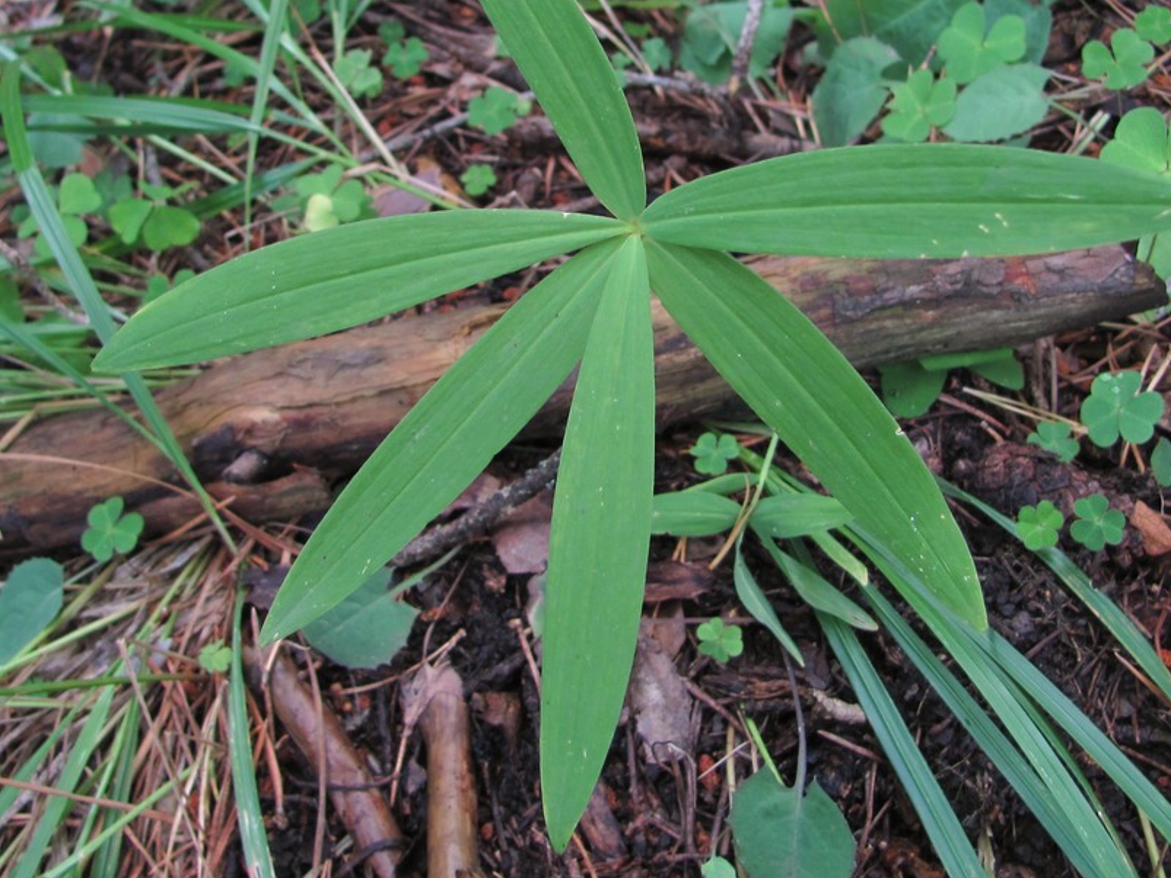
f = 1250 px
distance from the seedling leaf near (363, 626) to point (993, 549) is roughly 154 millimetres
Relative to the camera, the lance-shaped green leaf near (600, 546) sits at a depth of 242 millimetres.
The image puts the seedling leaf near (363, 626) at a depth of 307 millimetres.
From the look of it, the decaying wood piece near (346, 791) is 298 millimetres from the camera.
